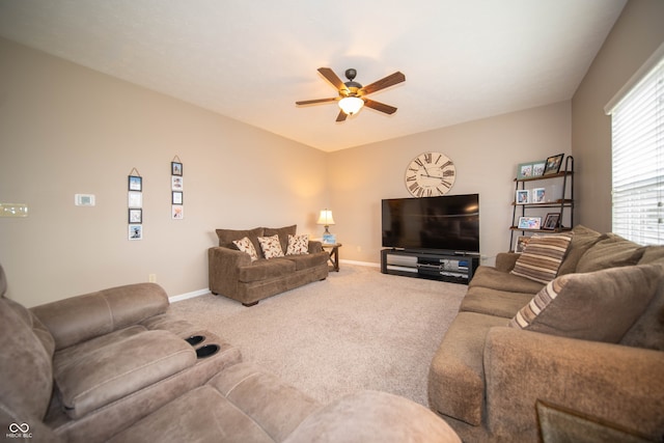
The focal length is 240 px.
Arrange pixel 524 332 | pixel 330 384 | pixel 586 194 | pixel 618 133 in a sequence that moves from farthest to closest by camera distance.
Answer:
pixel 586 194 → pixel 618 133 → pixel 330 384 → pixel 524 332

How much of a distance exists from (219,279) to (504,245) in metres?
4.26

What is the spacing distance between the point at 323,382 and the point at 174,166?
10.2ft

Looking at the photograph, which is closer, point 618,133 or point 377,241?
point 618,133

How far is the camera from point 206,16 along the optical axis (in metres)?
1.85

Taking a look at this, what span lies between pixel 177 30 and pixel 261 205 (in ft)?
8.54

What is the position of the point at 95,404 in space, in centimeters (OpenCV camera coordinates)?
(-68, 53, 69)

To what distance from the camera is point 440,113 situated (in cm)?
362

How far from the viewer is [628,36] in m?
1.76

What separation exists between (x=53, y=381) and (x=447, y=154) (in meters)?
4.77

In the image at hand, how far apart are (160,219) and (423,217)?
3941mm

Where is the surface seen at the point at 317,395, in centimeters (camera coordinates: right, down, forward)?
(-8, 103, 141)

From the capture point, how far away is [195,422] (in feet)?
2.24

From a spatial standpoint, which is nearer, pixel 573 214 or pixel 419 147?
pixel 573 214

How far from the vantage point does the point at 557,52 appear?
2.28 m

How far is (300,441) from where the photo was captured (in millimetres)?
490

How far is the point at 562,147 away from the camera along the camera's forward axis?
10.8 feet

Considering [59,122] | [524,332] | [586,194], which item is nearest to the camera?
[524,332]

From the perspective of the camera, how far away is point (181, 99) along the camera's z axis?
10.3ft

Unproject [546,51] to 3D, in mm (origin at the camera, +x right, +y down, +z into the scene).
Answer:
(2039, -1620, 2262)

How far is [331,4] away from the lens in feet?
5.77

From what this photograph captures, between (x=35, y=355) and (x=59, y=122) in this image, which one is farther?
(x=59, y=122)

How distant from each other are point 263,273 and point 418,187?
3.18 metres
